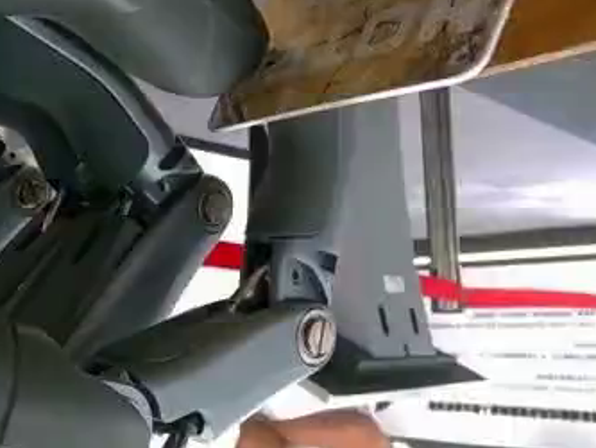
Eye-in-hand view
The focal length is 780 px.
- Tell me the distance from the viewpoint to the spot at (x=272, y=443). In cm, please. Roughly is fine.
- Roughly 217 centimetres.
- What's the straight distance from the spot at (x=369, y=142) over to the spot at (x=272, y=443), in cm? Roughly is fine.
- Roughly 108 centimetres.
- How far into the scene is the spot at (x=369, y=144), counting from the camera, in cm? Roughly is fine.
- Roughly 141 centimetres.
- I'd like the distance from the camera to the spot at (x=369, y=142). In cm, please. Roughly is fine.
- Roughly 141 centimetres.
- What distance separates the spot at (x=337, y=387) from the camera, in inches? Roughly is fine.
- Roughly 47 inches.
